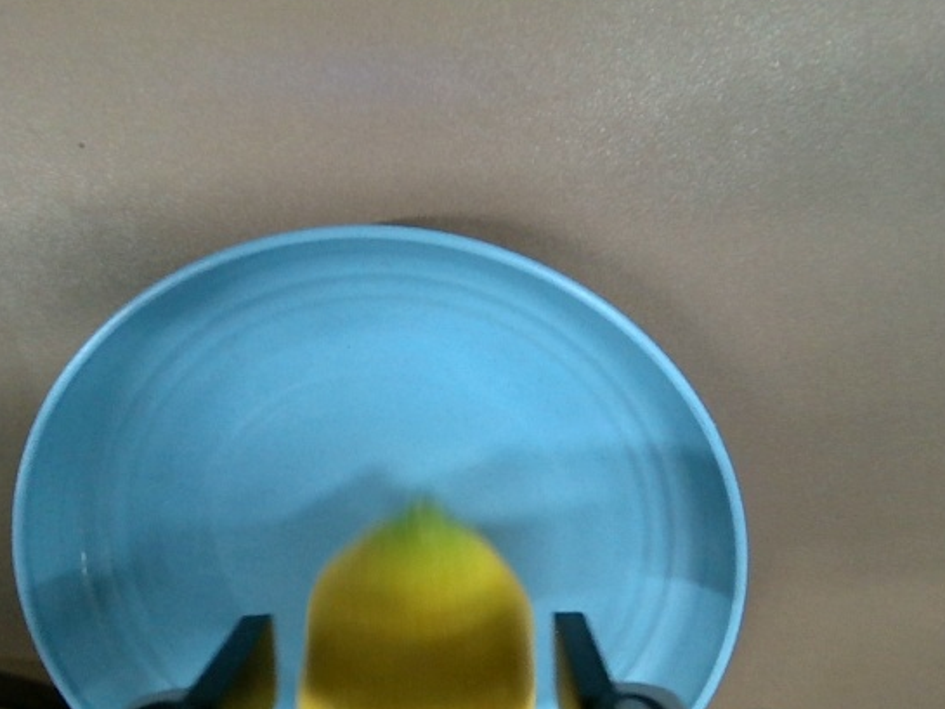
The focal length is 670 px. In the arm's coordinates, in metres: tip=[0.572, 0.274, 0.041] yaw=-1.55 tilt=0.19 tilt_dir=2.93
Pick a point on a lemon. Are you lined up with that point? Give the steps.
Lemon: at (418, 668)
Where the gripper would land: (414, 637)
Gap right in the picture ≈ 0.003 m
Gap up in the picture ≈ 0.009 m, after correcting for the viewing angle (in raw pixels, the point is below the landing spot)
Picture right, in the arm's axes = (cos(yaw), sin(yaw)) = (cos(-1.55), sin(-1.55)) = (0.021, -1.000)
Picture up, in the arm's axes = (-sin(yaw), cos(yaw)) = (1.000, 0.021)
Move = gap right * picture right + gap up * picture up = 0.003 * (0.021, -1.000) + 0.009 * (1.000, 0.021) = (0.009, -0.003) m
Target = tip + move = (0.572, 0.274) + (0.009, -0.003) = (0.581, 0.271) m
Distance to move = sqrt(0.009^2 + (-0.003)^2) = 0.009 m
Lined up (within 0.02 m)? 0.009 < 0.02, so yes
